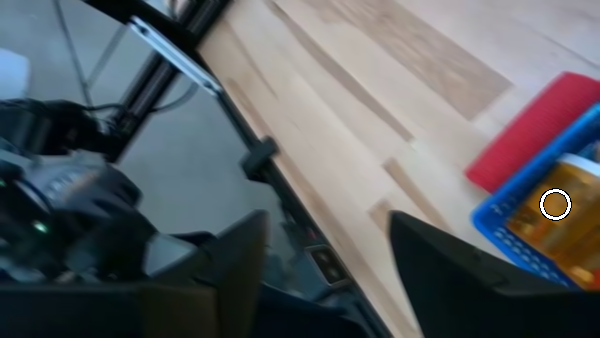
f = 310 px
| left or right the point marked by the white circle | right |
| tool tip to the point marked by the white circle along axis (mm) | 111 |
